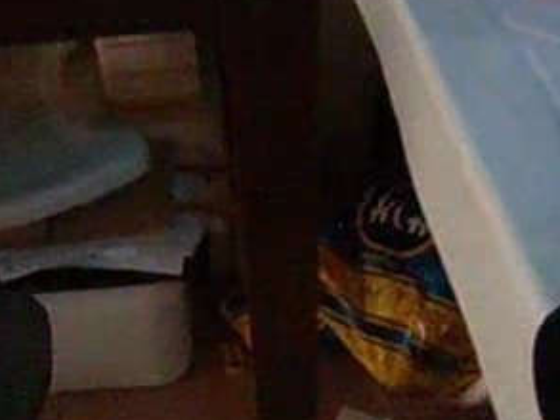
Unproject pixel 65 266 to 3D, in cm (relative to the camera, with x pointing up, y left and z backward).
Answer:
(-6.0, 22.8, -81.7)

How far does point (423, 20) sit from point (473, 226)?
0.100m

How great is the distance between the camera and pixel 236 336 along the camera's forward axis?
96.8cm

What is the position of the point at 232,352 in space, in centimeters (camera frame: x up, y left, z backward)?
(-18.1, 6.2, -97.4)

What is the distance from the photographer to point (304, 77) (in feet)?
1.640

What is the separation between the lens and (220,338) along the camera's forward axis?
0.980 m

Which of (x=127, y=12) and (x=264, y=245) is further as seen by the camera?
(x=264, y=245)

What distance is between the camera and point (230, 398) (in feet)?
3.098

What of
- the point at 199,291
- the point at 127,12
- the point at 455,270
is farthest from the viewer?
the point at 199,291

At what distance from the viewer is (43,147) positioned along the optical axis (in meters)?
0.897

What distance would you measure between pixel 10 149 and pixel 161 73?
199 millimetres

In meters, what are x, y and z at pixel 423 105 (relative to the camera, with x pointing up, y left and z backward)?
(0.032, -0.044, -0.251)

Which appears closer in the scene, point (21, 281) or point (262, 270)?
point (262, 270)

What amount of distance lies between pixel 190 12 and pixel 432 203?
0.277 m

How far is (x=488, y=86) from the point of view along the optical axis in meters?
0.236

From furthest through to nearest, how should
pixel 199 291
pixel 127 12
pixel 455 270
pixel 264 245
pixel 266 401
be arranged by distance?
pixel 199 291 → pixel 266 401 → pixel 264 245 → pixel 127 12 → pixel 455 270

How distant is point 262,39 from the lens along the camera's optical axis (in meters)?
0.481

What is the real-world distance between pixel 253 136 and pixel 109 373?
1.651 ft

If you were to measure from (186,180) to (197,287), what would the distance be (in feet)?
0.405

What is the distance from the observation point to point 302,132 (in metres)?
0.527

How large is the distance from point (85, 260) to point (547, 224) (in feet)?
2.264

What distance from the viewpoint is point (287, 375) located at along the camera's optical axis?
70.5 centimetres
